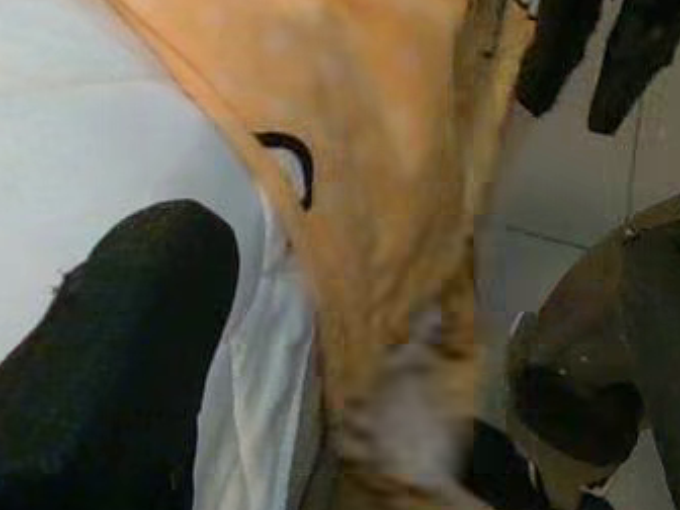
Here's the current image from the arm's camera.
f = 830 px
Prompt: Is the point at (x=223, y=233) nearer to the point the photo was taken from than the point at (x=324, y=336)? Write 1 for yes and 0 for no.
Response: 1

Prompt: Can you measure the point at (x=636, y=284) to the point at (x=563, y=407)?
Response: I get 0.423 m.

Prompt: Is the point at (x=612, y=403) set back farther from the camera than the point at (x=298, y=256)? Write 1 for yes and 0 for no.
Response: 1

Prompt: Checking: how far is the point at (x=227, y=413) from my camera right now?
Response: Roughly 0.265 m.

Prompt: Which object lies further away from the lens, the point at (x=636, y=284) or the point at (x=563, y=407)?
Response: The point at (x=563, y=407).

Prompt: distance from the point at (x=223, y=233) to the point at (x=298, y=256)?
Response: roughly 0.191 m

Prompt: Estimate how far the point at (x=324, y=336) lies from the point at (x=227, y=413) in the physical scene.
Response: Looks like 0.076 m.

